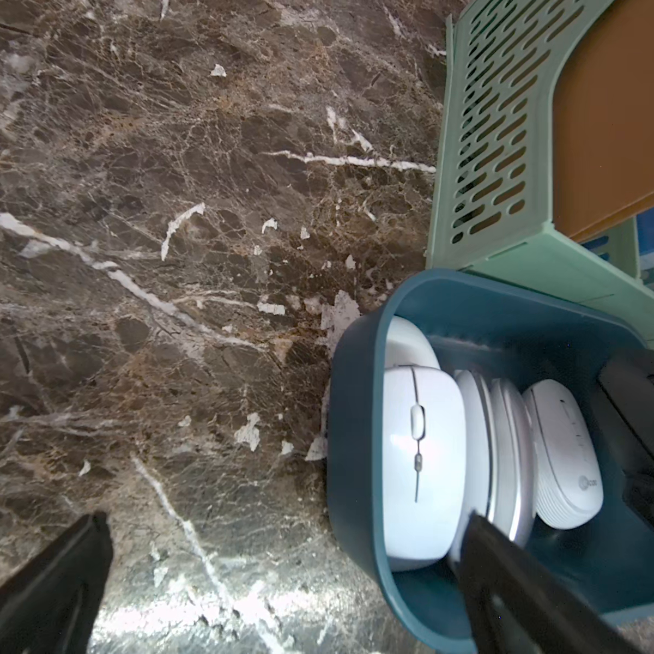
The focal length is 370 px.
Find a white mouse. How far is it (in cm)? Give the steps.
Location: (422, 428)
Edges: (423, 367), (423, 566)
Size in the image = 566 - 367 = 199 px
Physical size ~ 10.1 cm
Distance = focal length * physical size / size in the image = 370 * 10.1 / 199 = 18.8 cm
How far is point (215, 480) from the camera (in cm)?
19.3
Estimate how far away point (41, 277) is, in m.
0.180
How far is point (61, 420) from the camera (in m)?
0.173
